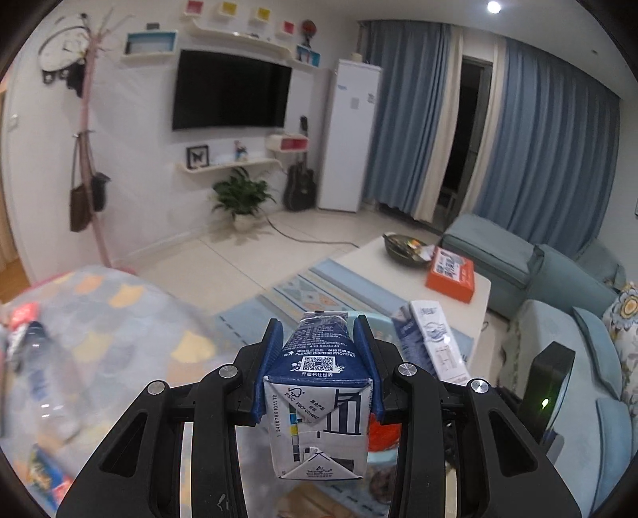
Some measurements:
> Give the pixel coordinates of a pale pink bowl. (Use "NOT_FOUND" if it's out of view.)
NOT_FOUND
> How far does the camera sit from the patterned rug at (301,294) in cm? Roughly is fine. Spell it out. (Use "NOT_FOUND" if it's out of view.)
eighty-six centimetres
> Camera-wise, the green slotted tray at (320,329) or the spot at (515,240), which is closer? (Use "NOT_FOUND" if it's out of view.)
NOT_FOUND
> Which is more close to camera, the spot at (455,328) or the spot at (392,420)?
the spot at (392,420)
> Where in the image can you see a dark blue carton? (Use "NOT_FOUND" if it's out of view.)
(319,399)
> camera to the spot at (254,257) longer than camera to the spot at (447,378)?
yep
